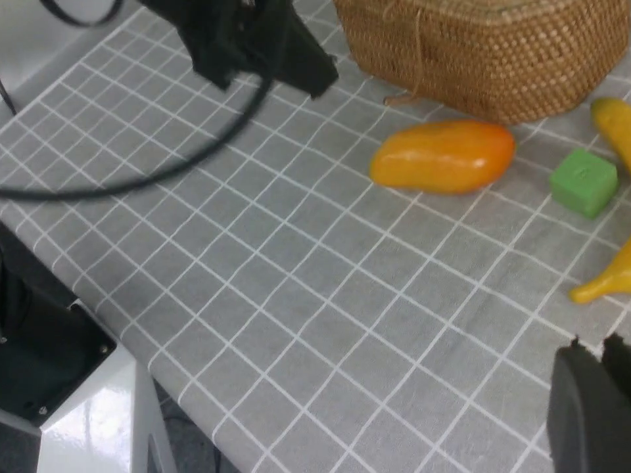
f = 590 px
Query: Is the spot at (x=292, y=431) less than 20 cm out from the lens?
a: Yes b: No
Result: b: No
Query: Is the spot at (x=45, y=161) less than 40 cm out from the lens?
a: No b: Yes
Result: a: No
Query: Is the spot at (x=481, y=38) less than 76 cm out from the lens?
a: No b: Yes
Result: b: Yes
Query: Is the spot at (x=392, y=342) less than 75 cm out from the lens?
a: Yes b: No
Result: a: Yes
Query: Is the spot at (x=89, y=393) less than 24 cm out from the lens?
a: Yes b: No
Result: b: No
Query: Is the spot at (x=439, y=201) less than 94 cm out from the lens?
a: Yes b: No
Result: a: Yes
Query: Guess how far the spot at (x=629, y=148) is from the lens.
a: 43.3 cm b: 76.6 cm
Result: a: 43.3 cm
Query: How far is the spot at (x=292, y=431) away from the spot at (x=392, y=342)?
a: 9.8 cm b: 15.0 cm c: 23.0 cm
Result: a: 9.8 cm
